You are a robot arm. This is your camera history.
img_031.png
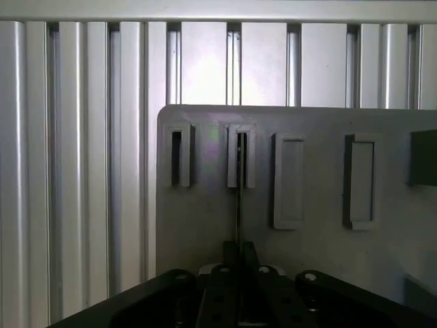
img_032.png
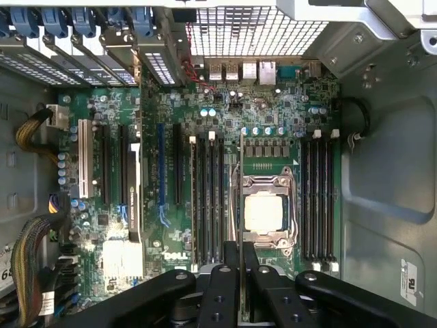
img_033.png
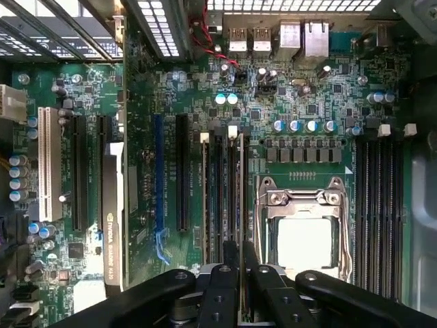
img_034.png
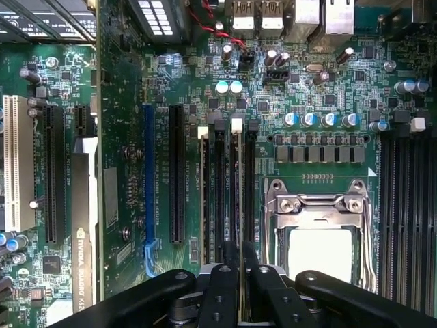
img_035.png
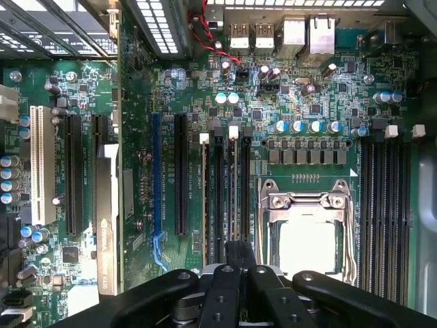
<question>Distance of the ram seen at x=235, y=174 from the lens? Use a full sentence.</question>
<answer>The distance between the lens and the ram seen at x=235, y=174 is 202 millimeters.</answer>
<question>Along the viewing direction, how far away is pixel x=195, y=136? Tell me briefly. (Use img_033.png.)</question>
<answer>The distance from the camera to pixel x=195, y=136 is 214 millimeters.</answer>
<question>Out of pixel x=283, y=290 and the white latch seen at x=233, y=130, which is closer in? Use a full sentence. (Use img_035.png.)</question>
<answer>Measured from the camera, the closer of pixel x=283, y=290 and the white latch seen at x=233, y=130 is pixel x=283, y=290.</answer>
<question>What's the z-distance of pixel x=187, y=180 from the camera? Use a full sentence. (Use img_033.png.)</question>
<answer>As far as I can tell, pixel x=187, y=180 is 212 millimeters from the camera.</answer>
